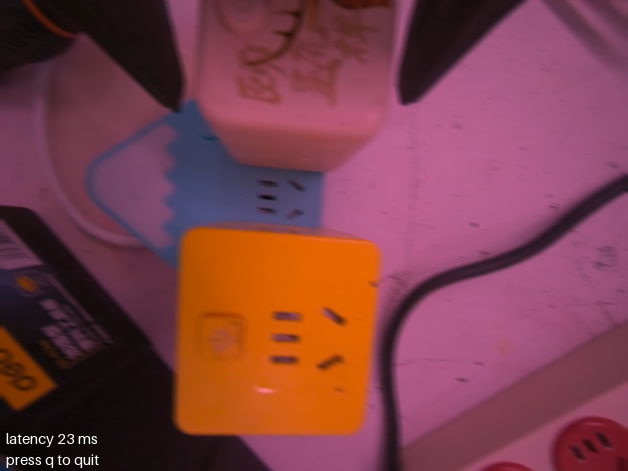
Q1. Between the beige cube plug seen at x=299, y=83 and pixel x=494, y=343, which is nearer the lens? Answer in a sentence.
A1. Comparing how far pixel x=494, y=343 and the beige cube plug seen at x=299, y=83 are from the camera, the nearer is the beige cube plug seen at x=299, y=83.

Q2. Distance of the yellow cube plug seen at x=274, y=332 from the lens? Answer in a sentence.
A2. The camera depth at the yellow cube plug seen at x=274, y=332 is 0.077 m.

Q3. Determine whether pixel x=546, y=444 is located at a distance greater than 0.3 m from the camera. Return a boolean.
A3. false

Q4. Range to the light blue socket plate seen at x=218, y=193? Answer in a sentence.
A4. The depth of the light blue socket plate seen at x=218, y=193 is 0.126 m.

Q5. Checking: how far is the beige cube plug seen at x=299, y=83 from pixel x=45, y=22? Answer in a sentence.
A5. The actual distance between the beige cube plug seen at x=299, y=83 and pixel x=45, y=22 is close to 0.168 m.

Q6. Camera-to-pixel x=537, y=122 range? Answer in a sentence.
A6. Along the camera's viewing axis, pixel x=537, y=122 is 0.158 m out.

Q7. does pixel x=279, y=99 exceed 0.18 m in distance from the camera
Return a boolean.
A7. false

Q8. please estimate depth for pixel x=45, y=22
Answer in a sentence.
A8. The distance between the lens and pixel x=45, y=22 is 0.133 m.

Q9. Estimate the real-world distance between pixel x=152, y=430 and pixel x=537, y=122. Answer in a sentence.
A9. A straight line from pixel x=152, y=430 to pixel x=537, y=122 would be 0.261 m long.

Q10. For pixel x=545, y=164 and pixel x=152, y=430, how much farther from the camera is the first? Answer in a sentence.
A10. Pixel x=545, y=164 is farther from the camera than pixel x=152, y=430 by 0.028 m.

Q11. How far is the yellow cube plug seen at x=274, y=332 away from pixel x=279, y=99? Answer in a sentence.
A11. Going straight from the yellow cube plug seen at x=274, y=332 to pixel x=279, y=99 covers 0.062 m.

